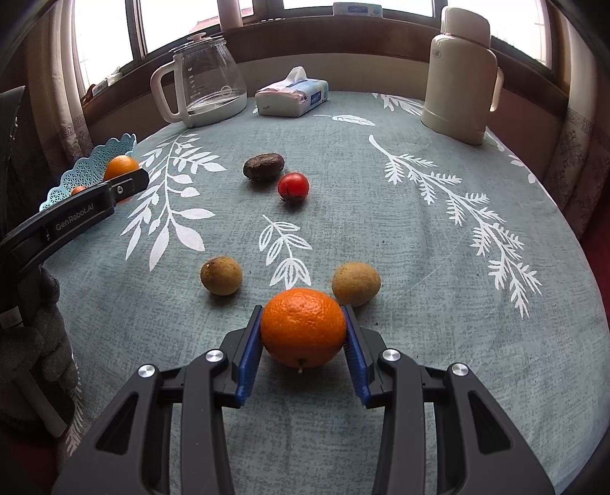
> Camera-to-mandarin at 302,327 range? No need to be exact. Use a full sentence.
The mandarin at 302,327 lies at roughly 9 cm from the camera.
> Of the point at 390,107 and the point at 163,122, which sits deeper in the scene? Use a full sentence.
As for the point at 390,107 and the point at 163,122, the farther away is the point at 163,122.
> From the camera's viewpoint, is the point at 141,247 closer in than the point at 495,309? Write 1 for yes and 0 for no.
0
